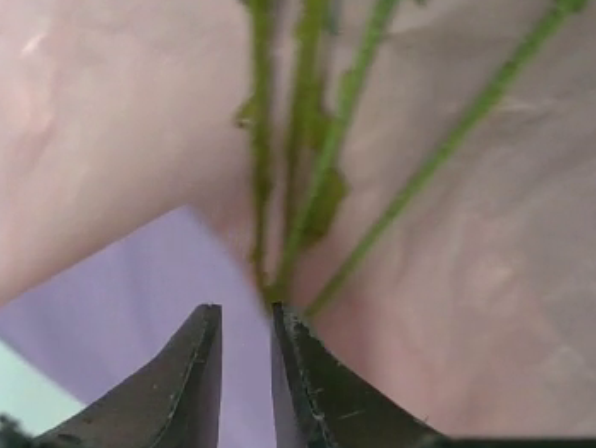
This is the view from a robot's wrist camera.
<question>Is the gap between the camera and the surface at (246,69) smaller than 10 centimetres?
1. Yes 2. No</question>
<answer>2</answer>
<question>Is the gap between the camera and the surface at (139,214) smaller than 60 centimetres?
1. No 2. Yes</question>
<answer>2</answer>
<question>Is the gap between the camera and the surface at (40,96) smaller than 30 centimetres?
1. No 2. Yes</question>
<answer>1</answer>
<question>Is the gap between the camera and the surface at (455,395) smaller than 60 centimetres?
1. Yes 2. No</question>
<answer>1</answer>
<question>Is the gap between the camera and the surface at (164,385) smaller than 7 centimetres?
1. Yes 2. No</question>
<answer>2</answer>
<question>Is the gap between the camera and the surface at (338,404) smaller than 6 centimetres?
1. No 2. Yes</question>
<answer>1</answer>
